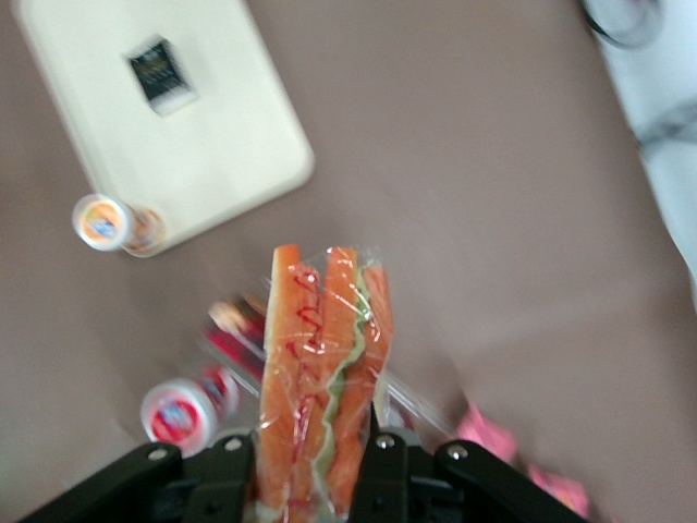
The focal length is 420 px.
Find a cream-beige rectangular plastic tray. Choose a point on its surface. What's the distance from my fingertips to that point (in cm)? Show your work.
Where the fingertips would meet: pixel (327, 406), depth ~ 15.5 cm
Cream-beige rectangular plastic tray: pixel (202, 163), depth ~ 52.2 cm
Ahead = object depth - fingertip depth = 52.2 - 15.5 = 36.7 cm
Right of the fingertips ~ -17.9 cm
Down from the fingertips ~ -17.6 cm
Distance = sqrt(ahead**2 + right**2 + down**2) = sqrt(36.7**2 + (-17.9)**2 + (-17.6)**2) = 44.5 cm
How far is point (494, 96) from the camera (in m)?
0.500
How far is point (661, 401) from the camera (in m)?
0.486
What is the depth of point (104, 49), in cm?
53.3
